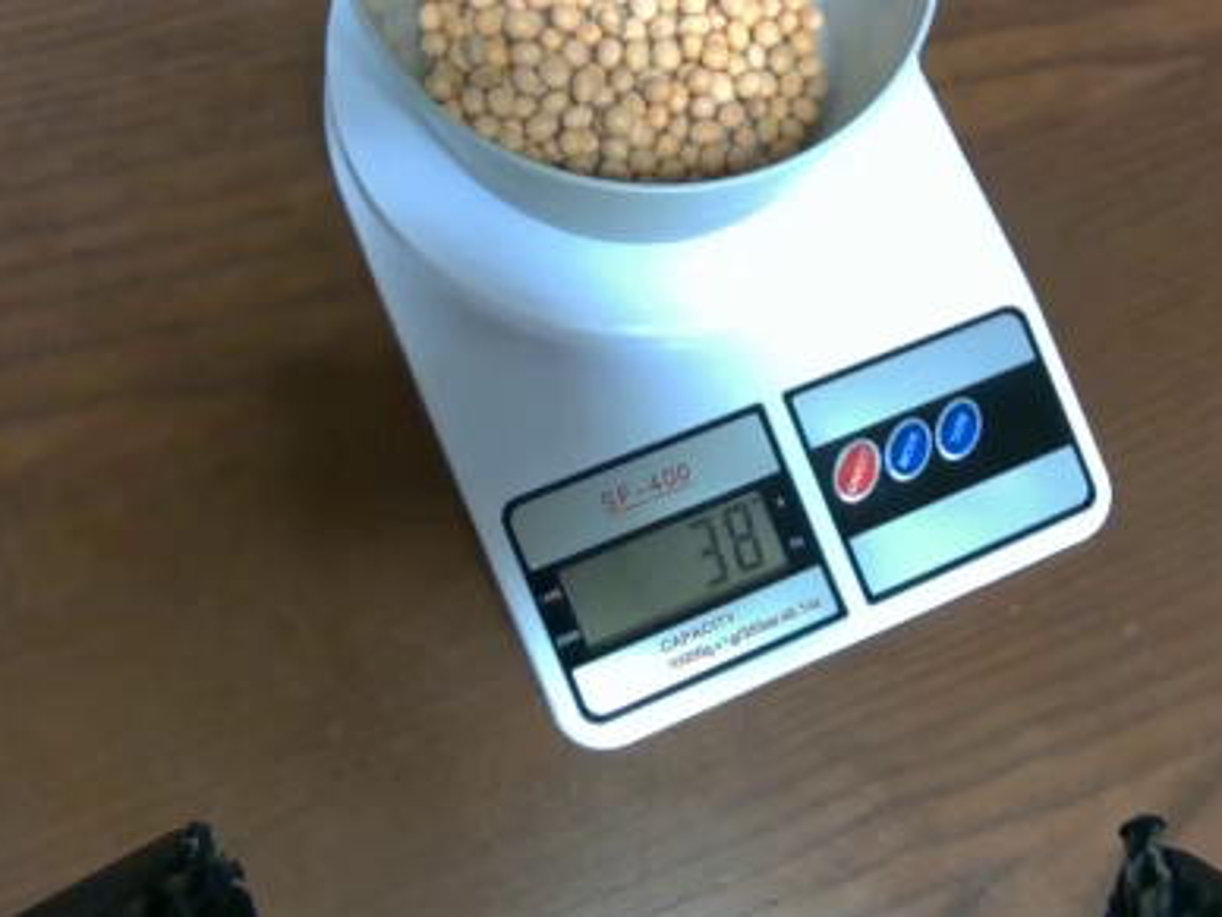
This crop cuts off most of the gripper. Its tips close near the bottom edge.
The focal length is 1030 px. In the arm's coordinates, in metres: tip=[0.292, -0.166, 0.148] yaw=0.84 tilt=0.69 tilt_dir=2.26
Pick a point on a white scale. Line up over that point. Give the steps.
White scale: pixel (757, 417)
Spot straight below the gripper: (600, 829)
Gap right in the image: about 0.034 m
Gap up in the image: about 0.097 m
Image right, in the arm's axes = (cos(yaw), sin(yaw)) = (cos(0.84), sin(0.84)) = (0.667, 0.745)
Image up, in the arm's axes = (-sin(yaw), cos(yaw)) = (-0.745, 0.667)
Move = gap right * image right + gap up * image up = 0.034 * (0.667, 0.745) + 0.097 * (-0.745, 0.667) = (-0.050, 0.090) m
Goal = tip + move = (0.292, -0.166) + (-0.050, 0.090) = (0.242, -0.076) m
Distance to move = sqrt((-0.050)^2 + 0.090^2) = 0.103 m
Lined up to begin with (within 0.02 m)? 0.103 >= 0.02, so no
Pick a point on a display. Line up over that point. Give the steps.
Display: pixel (700, 556)
Spot straight below the gripper: (600, 829)
Gap right in the image: about 0.021 m
Gap up in the image: about 0.063 m
Image right, in the arm's axes = (cos(yaw), sin(yaw)) = (cos(0.84), sin(0.84)) = (0.667, 0.745)
Image up, in the arm's axes = (-sin(yaw), cos(yaw)) = (-0.745, 0.667)
Move = gap right * image right + gap up * image up = 0.021 * (0.667, 0.745) + 0.063 * (-0.745, 0.667) = (-0.033, 0.058) m
Goal = tip + move = (0.292, -0.166) + (-0.033, 0.058) = (0.259, -0.108) m
Distance to move = sqrt((-0.033)^2 + 0.058^2) = 0.067 m
Lined up to begin with (within 0.02 m)? 0.067 >= 0.02, so no
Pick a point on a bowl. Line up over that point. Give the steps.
Bowl: pixel (883, 26)
Spot straight below the gripper: (600, 829)
Gap right in the image: about 0.052 m
Gap up in the image: about 0.167 m
Image right, in the arm's axes = (cos(yaw), sin(yaw)) = (cos(0.84), sin(0.84)) = (0.667, 0.745)
Image up, in the arm's axes = (-sin(yaw), cos(yaw)) = (-0.745, 0.667)
Move = gap right * image right + gap up * image up = 0.052 * (0.667, 0.745) + 0.167 * (-0.745, 0.667) = (-0.090, 0.150) m
Goal = tip + move = (0.292, -0.166) + (-0.090, 0.150) = (0.202, -0.016) m
Distance to move = sqrt((-0.090)^2 + 0.150^2) = 0.175 m
Lined up to begin with (within 0.02 m)? 0.175 >= 0.02, so no
